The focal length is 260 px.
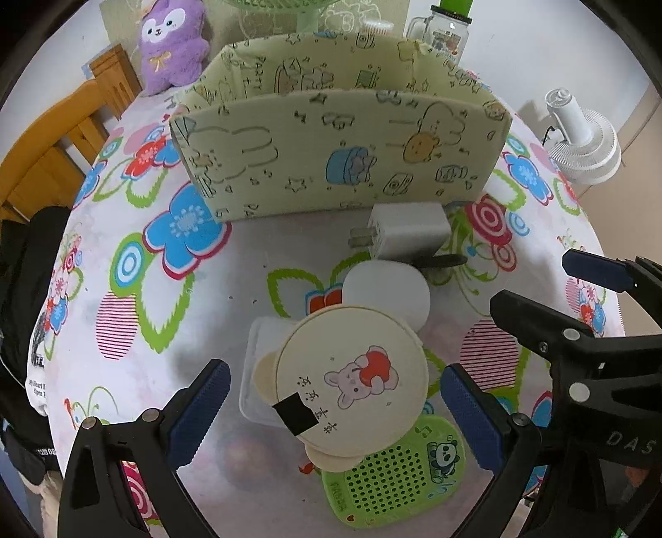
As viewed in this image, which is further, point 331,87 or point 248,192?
point 331,87

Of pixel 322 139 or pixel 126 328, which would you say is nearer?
pixel 322 139

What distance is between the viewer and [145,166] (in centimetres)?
20.0

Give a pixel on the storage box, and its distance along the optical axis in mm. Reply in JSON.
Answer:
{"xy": [339, 152], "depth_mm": 123}

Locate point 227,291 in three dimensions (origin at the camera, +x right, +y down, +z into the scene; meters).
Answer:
(-0.070, 0.002, 0.159)

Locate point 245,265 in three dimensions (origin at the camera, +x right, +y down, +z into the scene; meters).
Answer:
(-0.059, -0.016, 0.165)

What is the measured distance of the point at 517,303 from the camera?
0.087 m

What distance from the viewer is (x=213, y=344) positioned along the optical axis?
0.147m

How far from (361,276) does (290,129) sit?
0.298ft

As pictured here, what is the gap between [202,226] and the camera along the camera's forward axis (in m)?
0.174

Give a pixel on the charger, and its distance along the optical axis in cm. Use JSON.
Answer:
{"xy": [408, 231], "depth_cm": 13.7}

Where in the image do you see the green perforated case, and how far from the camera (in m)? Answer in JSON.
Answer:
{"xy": [393, 484], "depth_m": 0.116}

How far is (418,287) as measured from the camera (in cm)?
14.8

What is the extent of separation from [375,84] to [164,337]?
0.959ft

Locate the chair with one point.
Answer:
(49, 152)

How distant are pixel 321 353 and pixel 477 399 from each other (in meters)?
0.069

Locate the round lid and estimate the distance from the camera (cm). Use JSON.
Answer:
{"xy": [352, 377], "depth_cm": 10.9}

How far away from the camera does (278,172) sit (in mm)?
132

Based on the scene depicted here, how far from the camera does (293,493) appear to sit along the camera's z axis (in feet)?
0.389

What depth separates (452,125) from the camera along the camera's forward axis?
4.10 inches

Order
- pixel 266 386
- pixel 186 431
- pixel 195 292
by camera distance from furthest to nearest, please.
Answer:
pixel 195 292 → pixel 266 386 → pixel 186 431

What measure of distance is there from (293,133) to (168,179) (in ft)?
0.546
